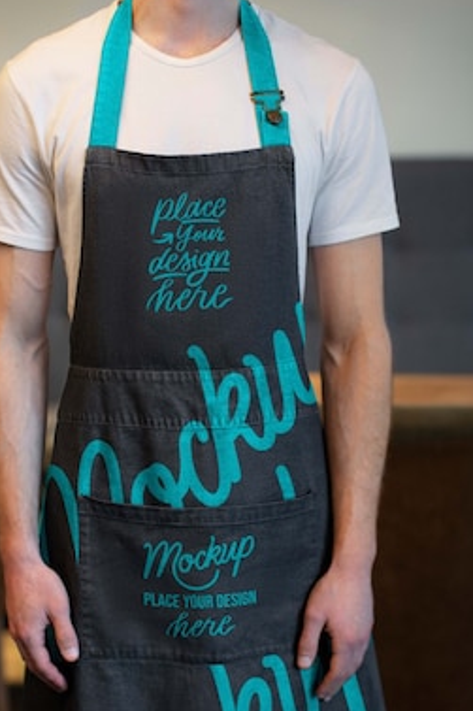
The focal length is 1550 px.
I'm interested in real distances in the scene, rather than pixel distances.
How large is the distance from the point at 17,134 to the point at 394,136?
10.2ft

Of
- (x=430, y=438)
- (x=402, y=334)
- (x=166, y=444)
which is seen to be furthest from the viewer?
(x=402, y=334)

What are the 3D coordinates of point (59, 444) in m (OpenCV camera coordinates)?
(-0.20, 0.10, 1.71)

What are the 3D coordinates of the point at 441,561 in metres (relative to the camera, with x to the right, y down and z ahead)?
(0.33, 0.33, 2.54)

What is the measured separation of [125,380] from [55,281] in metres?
3.04

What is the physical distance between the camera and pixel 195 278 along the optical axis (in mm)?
1660

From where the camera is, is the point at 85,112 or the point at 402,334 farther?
the point at 402,334

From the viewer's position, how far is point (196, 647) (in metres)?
1.68

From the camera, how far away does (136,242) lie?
1.66 meters

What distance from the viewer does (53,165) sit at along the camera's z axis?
5.55 ft

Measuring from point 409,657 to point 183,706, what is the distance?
959 mm

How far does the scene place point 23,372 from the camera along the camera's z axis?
174cm

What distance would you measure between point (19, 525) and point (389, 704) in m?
1.09

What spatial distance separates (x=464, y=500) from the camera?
2.50m

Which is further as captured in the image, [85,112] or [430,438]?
[430,438]

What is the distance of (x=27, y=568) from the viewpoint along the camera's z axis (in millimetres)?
1693

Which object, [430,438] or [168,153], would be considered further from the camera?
[430,438]

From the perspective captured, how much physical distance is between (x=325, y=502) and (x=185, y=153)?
1.36 feet

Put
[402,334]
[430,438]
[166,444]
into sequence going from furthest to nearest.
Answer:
1. [402,334]
2. [430,438]
3. [166,444]

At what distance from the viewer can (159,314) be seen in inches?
65.3

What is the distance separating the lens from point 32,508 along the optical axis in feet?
5.66

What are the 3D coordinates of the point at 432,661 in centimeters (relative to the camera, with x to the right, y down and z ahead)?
(32, 50, 258)

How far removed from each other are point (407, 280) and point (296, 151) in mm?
2853
